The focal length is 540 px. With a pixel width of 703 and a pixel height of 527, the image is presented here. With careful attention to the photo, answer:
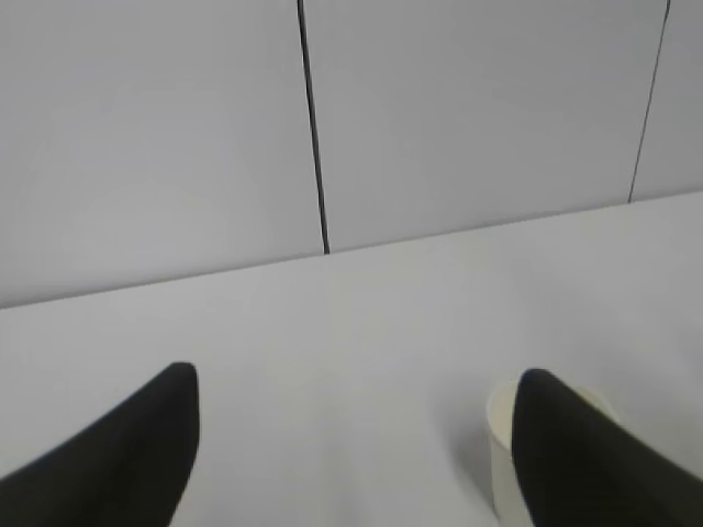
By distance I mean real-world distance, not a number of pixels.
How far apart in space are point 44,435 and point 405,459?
0.28 meters

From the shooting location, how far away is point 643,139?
675mm

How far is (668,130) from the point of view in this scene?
677mm

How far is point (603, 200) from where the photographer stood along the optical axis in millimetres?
704

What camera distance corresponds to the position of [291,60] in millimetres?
539

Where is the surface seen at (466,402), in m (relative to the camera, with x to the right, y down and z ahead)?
(0.090, 0.123, 0.427)

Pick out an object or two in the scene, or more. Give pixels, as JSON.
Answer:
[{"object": "cup", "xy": [503, 444]}]

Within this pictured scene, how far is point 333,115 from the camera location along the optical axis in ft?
1.88

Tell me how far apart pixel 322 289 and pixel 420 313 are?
111 mm

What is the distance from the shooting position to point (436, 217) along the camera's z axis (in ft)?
2.17

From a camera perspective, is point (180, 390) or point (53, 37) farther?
point (53, 37)

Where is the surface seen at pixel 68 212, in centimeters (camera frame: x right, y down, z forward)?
(-29.4, -3.5, 56.6)

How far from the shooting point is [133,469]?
8.2cm

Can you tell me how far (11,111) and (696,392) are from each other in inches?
25.01

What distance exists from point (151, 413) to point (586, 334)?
0.47 metres

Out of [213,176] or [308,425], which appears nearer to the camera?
[308,425]

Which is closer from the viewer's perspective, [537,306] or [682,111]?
[537,306]

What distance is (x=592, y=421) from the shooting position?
0.290 ft
